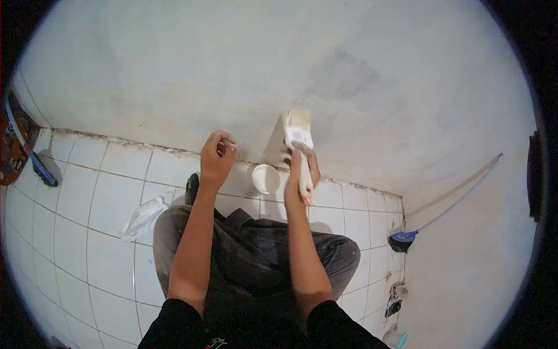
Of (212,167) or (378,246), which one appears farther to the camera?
(378,246)

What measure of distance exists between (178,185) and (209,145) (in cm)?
26.0

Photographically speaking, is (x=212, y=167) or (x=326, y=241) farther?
(x=326, y=241)

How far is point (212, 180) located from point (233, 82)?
0.21 metres

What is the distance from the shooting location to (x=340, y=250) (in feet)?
1.51

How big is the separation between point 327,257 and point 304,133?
0.34 metres

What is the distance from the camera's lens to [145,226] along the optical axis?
43.2 centimetres

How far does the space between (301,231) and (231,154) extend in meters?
0.21

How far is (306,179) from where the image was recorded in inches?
13.10

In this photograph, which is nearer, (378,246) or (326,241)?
(326,241)

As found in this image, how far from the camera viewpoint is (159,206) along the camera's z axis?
1.528 feet

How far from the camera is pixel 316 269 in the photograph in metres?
0.32

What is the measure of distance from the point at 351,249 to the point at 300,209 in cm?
27.3

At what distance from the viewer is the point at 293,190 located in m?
0.34

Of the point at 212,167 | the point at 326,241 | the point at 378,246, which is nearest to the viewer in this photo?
the point at 212,167

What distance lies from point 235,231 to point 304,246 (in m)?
0.21

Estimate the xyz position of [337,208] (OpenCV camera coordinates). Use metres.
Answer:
(0.304, 0.141, 0.750)

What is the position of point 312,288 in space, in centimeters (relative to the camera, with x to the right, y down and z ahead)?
(8.9, 23.1, 30.8)

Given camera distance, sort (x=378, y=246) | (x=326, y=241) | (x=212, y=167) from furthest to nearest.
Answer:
(x=378, y=246), (x=326, y=241), (x=212, y=167)

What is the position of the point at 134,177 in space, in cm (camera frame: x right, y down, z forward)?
(-44.5, 0.5, 46.9)

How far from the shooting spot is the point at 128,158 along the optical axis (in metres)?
0.47

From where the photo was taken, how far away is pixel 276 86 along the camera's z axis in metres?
0.33

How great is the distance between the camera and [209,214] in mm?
340
